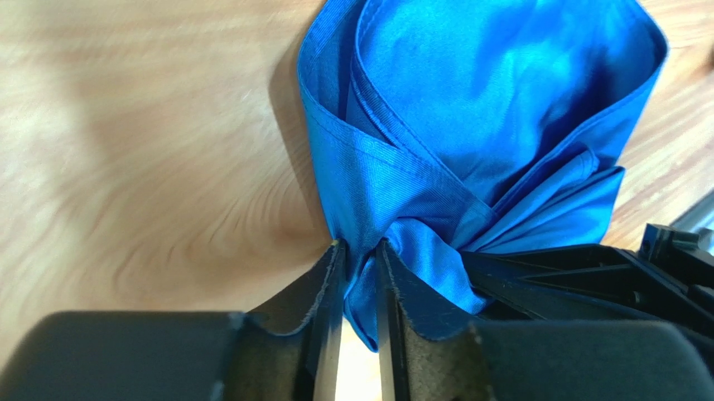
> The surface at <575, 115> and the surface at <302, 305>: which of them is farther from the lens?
The surface at <575, 115>.
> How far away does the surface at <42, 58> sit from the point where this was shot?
8.8 centimetres.
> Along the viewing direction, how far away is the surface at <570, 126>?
21.9 centimetres.
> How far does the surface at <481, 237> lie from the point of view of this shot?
18.7 centimetres.
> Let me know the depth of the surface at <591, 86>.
22.0 centimetres.
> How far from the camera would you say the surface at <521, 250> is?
19.6 centimetres.
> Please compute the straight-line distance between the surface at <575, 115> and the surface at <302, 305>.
21.4 centimetres.
